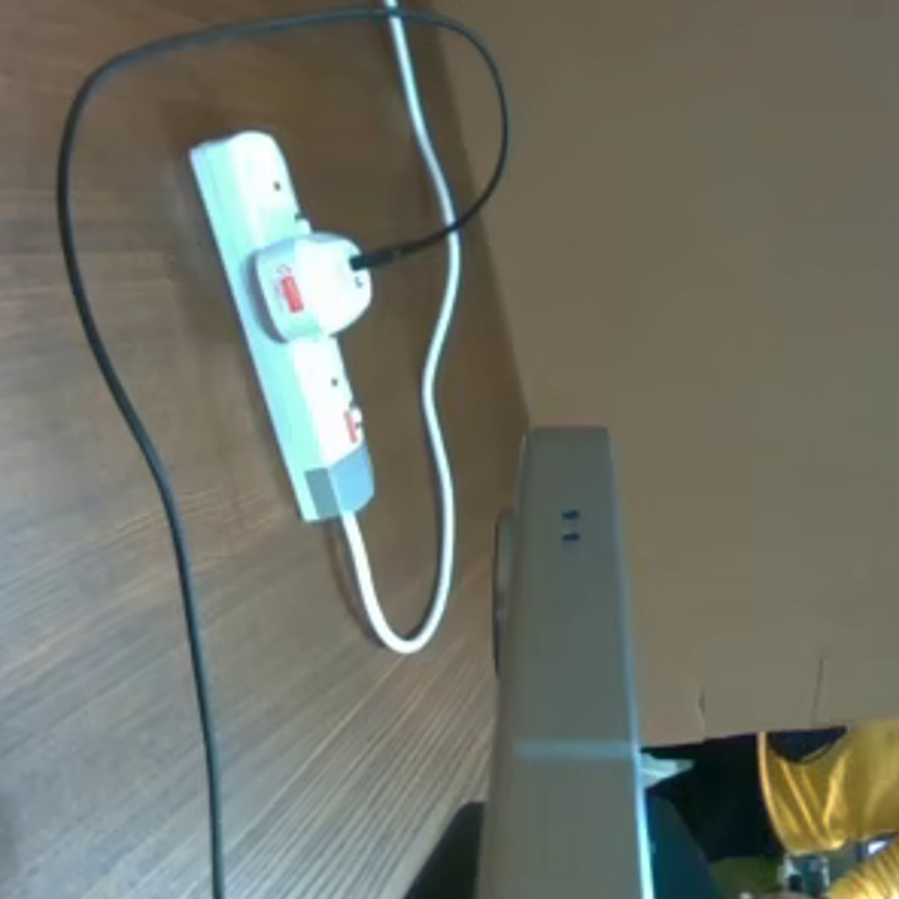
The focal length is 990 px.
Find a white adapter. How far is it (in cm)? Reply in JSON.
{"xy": [302, 293], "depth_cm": 48.6}
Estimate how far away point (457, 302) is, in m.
0.801
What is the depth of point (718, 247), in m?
0.841
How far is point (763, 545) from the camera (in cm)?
91.5
